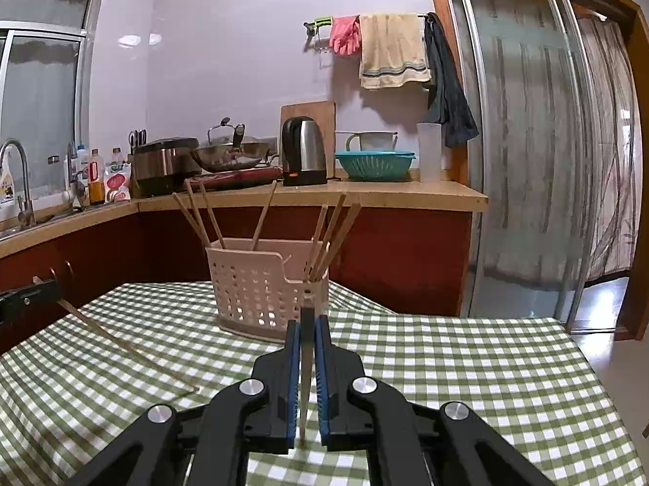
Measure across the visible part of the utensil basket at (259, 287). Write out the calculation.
Physical span ≈ 15.4 cm
Edges: (265, 337), (268, 239)
Span in the image = √((268 - 265)² + (337 - 239)²) = 98 px
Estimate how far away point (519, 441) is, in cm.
20.4
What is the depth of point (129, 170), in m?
1.168
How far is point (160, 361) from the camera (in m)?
0.388
